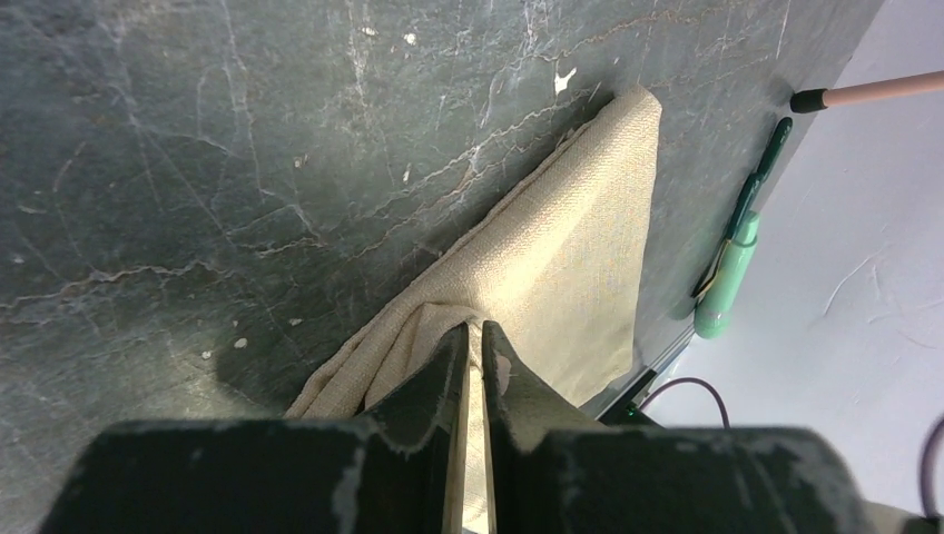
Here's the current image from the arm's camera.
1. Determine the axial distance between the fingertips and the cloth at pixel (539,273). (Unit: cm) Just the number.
2.8
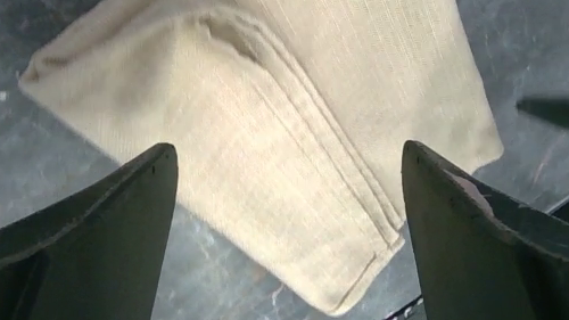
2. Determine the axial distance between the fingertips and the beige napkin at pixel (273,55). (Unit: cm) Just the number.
6.1
